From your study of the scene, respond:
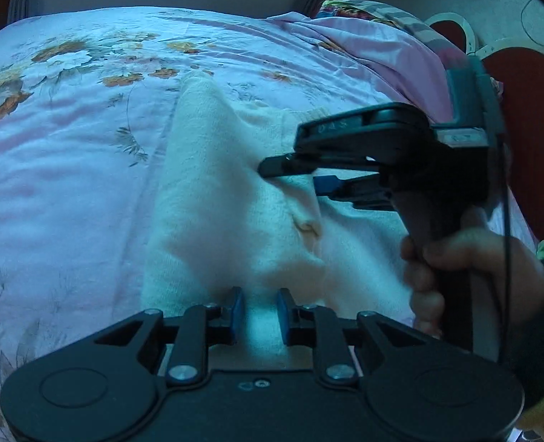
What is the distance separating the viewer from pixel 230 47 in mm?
485

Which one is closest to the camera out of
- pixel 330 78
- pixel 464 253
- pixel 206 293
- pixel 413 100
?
pixel 464 253

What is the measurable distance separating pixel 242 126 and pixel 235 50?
36.6 cm

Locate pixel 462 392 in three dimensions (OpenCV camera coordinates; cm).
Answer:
(4.8, 4.1, 4.3)

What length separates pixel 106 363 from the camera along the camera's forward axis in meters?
0.054

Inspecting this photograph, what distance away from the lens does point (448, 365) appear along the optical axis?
54 mm

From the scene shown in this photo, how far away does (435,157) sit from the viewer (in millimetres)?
121

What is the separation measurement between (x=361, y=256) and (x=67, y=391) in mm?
216

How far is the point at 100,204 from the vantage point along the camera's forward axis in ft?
0.556

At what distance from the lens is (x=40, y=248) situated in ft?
0.419

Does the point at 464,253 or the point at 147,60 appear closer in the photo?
the point at 464,253

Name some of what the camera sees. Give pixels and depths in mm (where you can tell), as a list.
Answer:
- dark red headboard (520,104)
- pink quilt (377,54): 631 mm
- patterned pillow (359,10)
- cream knitted garment (227,204): 165 mm
- pink floral bedsheet (72,151): 188 mm

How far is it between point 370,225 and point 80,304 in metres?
0.244

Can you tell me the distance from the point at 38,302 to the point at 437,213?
0.794 feet

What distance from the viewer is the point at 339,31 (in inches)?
26.82

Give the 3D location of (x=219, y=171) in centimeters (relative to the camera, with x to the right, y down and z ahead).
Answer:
(-3.5, -3.3, 17.4)

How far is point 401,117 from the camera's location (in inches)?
4.49

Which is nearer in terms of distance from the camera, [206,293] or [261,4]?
[206,293]
